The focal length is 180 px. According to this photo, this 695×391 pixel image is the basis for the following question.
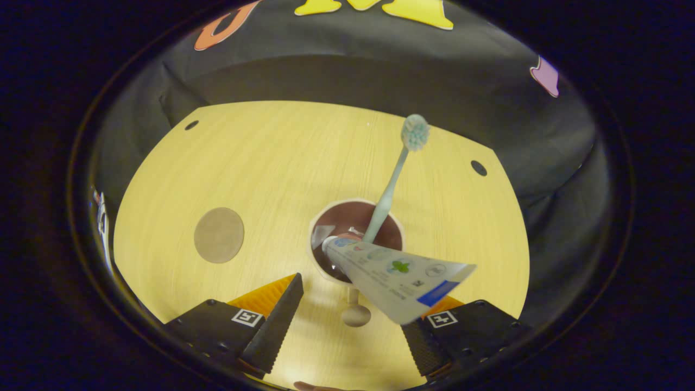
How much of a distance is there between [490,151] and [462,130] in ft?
0.467

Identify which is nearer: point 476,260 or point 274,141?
point 476,260

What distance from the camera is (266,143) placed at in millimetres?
299

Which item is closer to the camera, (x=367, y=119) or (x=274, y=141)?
(x=274, y=141)

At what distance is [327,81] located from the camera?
0.354 m

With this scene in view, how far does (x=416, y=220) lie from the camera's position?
252 millimetres

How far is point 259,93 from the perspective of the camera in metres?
0.365

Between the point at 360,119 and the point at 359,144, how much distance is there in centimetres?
11.3

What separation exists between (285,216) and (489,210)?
0.389m

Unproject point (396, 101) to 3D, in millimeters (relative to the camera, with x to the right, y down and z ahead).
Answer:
(124, -298, 384)

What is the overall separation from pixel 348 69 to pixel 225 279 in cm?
53.2

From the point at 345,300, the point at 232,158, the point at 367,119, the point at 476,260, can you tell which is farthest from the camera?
the point at 367,119

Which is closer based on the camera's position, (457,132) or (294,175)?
(294,175)

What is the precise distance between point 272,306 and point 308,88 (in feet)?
1.699

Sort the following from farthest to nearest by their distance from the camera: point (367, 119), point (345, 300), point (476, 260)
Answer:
point (367, 119) → point (476, 260) → point (345, 300)

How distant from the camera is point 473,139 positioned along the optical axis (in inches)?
16.58

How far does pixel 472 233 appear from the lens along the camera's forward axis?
0.822ft

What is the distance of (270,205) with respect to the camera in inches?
9.20

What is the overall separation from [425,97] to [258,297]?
52.5 cm

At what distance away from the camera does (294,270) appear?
19.2 centimetres

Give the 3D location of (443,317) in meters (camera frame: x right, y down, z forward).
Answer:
(0.048, 0.069, 0.060)

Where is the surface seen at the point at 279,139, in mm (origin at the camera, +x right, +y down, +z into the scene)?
(-142, -139, 309)

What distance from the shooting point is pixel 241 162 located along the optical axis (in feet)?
0.876
